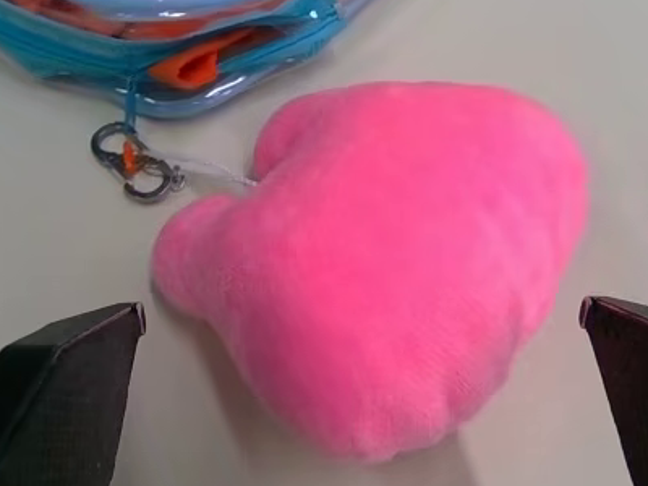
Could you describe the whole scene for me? A soft, bright pink plush with rounded lobes lies on a plain, pale surface between two dark gripper fingers. At the upper left is part of a clear pouch with blue trim and orange items inside. A metal clasp with a bit of orange on it lies between the pouch and the plush, near a thin white string.
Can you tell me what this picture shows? It shows a pink plush object on a pale surface, with a metal clasp and part of a clear, blue-trimmed pouch nearby, and dark gripper fingers at the edges.
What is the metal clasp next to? The metal clasp is next to the pink plush toy, just below the clear pouch with blue trim.
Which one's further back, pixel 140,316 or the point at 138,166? The point at 138,166.
